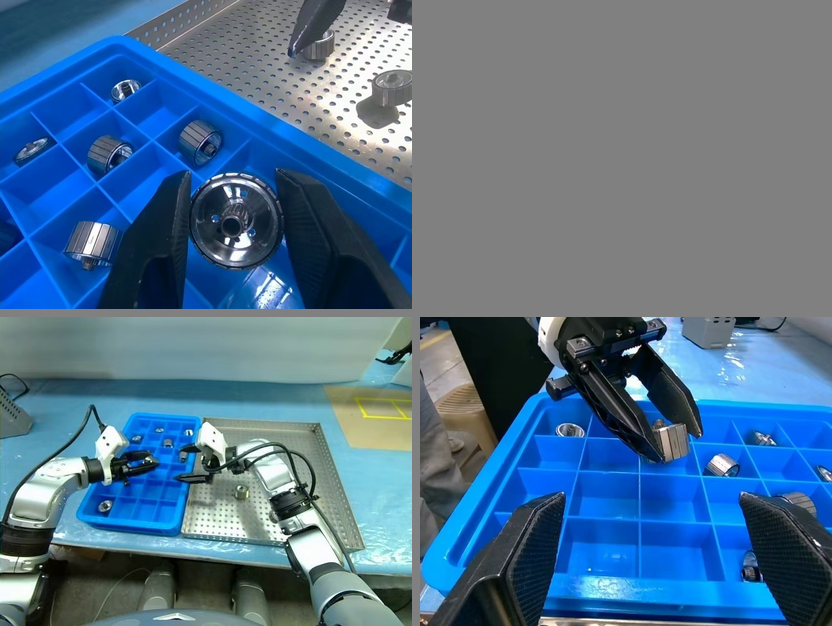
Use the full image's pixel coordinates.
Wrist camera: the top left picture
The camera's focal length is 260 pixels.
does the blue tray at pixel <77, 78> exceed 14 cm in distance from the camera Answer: Yes
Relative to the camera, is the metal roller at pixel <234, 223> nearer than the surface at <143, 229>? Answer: No
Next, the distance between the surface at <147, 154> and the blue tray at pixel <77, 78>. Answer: 11 cm
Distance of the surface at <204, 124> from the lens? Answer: 21 cm
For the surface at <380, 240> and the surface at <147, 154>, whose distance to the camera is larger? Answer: The surface at <147, 154>
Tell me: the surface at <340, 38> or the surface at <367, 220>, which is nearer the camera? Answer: The surface at <367, 220>
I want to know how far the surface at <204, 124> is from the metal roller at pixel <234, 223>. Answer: 13 cm
